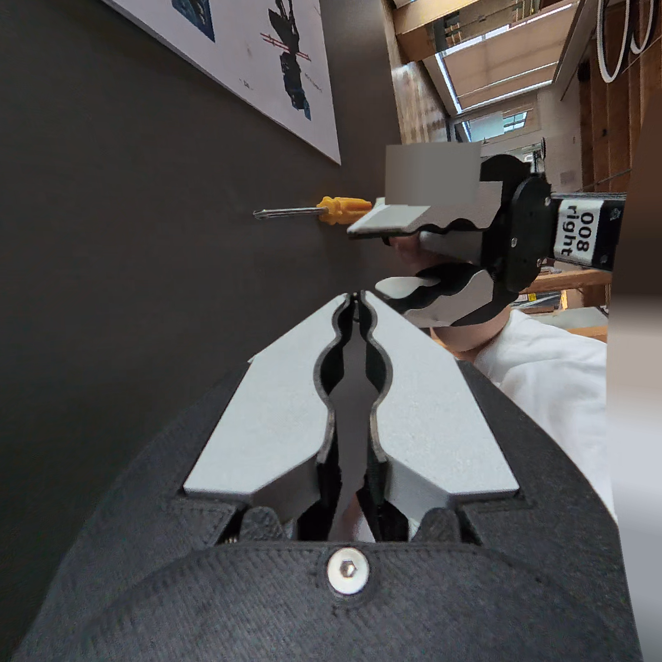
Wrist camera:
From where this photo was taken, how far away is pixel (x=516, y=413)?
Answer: 7.7 cm
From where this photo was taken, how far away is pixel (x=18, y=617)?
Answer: 8.7 cm
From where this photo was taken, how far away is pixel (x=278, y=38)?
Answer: 20.5 cm
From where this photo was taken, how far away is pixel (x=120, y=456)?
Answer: 11.0 cm
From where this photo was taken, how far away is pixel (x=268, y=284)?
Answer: 17.7 cm
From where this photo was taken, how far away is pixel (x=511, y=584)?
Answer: 4.7 cm
